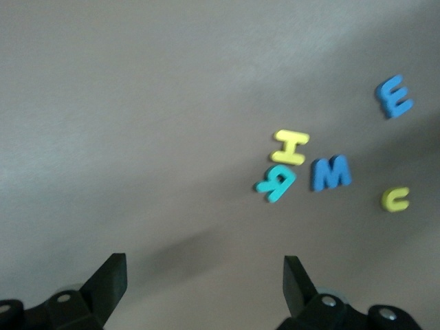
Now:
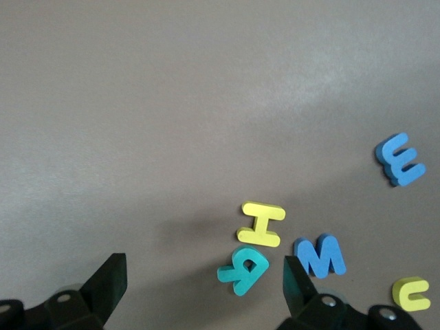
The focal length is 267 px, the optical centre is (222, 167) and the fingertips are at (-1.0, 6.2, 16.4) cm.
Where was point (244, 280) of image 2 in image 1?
[276, 190]
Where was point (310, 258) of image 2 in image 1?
[326, 172]
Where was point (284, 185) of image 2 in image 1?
[306, 117]
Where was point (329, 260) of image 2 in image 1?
[339, 174]
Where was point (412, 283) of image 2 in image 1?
[397, 190]
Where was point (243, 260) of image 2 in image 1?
[275, 175]
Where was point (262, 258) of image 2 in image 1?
[290, 173]
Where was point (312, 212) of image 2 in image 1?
[327, 138]
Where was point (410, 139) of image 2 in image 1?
[404, 79]
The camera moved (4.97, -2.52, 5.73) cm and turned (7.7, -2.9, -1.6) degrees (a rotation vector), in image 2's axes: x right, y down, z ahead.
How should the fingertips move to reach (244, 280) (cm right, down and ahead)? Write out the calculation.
Match in image 1: (276, 190)
Lens distortion: small
Without the rotation = (276, 190) rotated by (-7.7, 2.9, 1.6) degrees = (290, 229)
Shift in y = 229 - 280 = -51 px
Pixels from centre = 229 - 167 = 62 px
Depth = (focal length · move down - pixels from centre · move ahead) / shift = (267 · (-2.52) - 62 · 5.73) / (-51) = (-672.84 - 355.26) / (-51) = -1028.1 / (-51) = 20.2 cm
Right of the camera = (x - centre x) · depth / focal length = (244 - 222) · 20.2 / 267 = 1.7 cm
Down from the camera = (y - centre y) · depth / focal length = (280 - 167) · 20.2 / 267 = 8.5 cm
Offset = (right, down, depth) - fingertips = (1.7, 8.5, 20.2) - (-1.0, 6.2, 16.4) = (2.7, 2.3, 3.8) cm
Between the fingers? no
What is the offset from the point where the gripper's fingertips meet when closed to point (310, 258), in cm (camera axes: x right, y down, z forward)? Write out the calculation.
Match in image 1: (326, 172)
Lens distortion: small
Without the rotation = (326, 172) rotated by (-7.7, 2.9, 1.6) degrees = (343, 212)
Shift in y = 212 - 258 = -46 px
Pixels from centre = 212 - 167 = 45 px
Depth = (focal length · move down - pixels from centre · move ahead) / shift = (267 · (-2.52) - 45 · 5.73) / (-46) = (-672.84 - 257.85) / (-46) = -930.69 / (-46) = 20.2 cm
Right of the camera = (x - centre x) · depth / focal length = (310 - 222) · 20.2 / 267 = 6.7 cm
Down from the camera = (y - centre y) · depth / focal length = (258 - 167) · 20.2 / 267 = 6.9 cm
Offset = (right, down, depth) - fingertips = (6.7, 6.9, 20.2) - (-1.0, 6.2, 16.4) = (7.7, 0.7, 3.8) cm
Between the fingers? no
